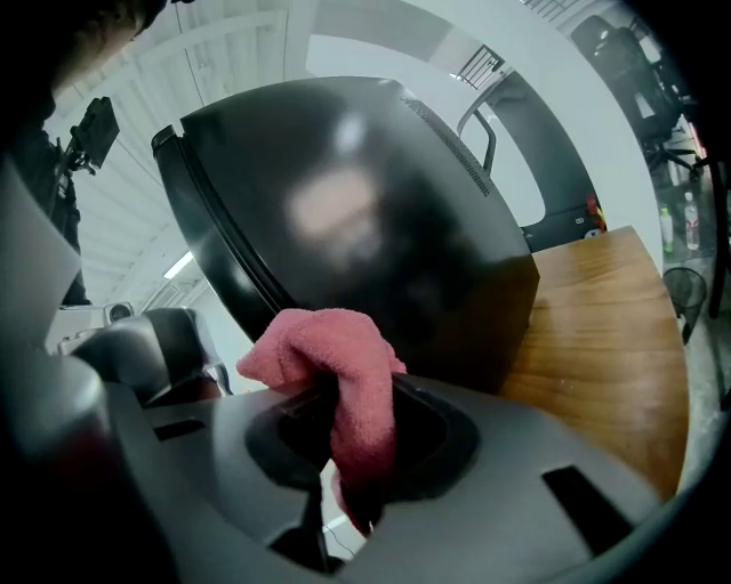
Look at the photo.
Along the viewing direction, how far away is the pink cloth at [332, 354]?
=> 7.9 cm or so.
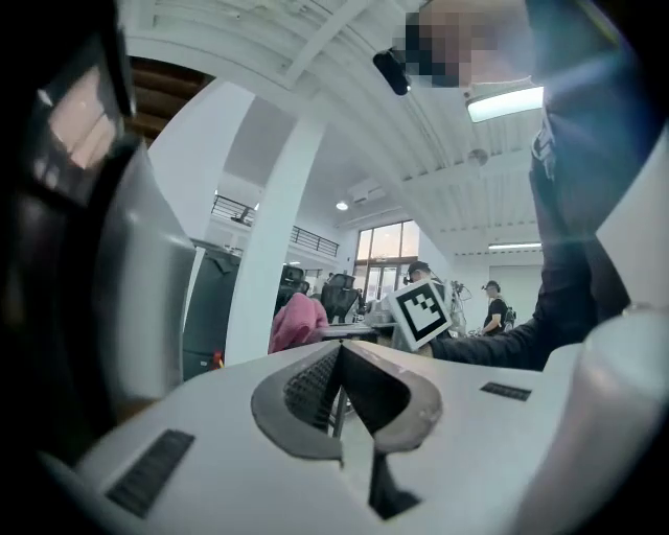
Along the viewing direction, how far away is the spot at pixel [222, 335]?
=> 99.3 cm or so.
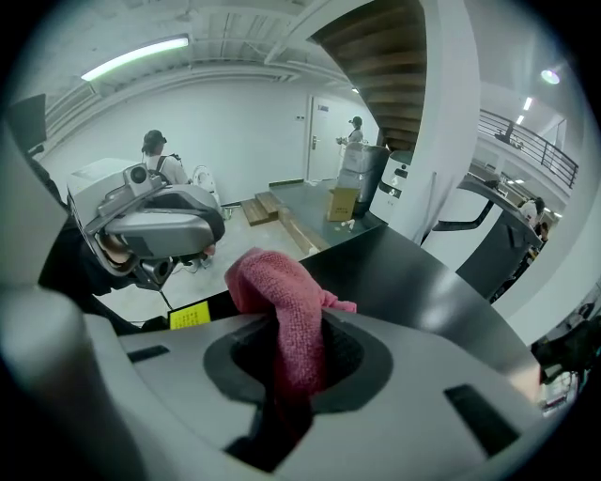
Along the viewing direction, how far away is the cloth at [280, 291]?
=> 8.0 cm or so.
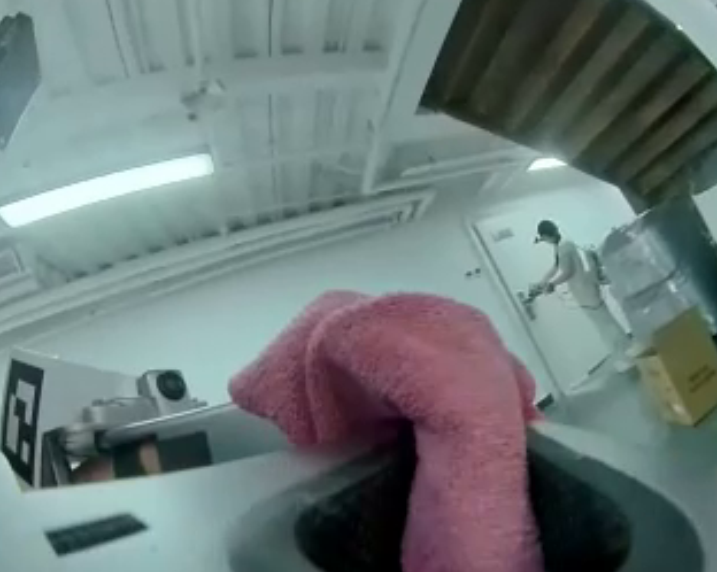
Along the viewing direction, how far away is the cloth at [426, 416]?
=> 8.0 cm or so.
